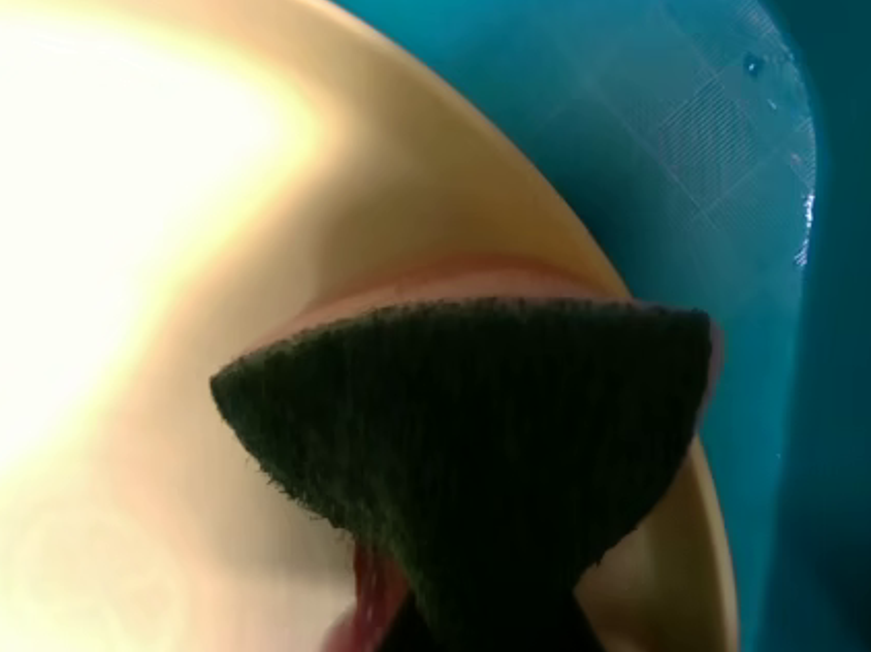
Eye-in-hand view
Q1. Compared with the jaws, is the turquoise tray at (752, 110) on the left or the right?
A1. right

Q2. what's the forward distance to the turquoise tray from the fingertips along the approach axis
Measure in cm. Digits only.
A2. 2.2

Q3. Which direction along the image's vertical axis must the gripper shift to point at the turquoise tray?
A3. up

